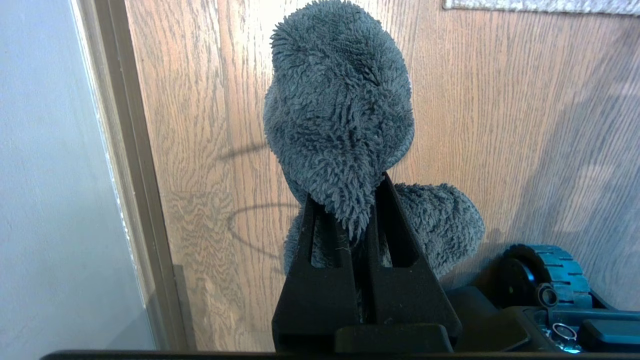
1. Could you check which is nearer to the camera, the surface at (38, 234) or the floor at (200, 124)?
surface at (38, 234)
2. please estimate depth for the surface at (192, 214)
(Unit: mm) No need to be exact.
532
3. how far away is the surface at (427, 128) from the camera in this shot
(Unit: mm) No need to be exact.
474
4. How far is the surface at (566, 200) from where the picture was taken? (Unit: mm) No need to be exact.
517
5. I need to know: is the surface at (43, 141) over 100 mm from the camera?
yes
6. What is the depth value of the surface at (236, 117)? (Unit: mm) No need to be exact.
468
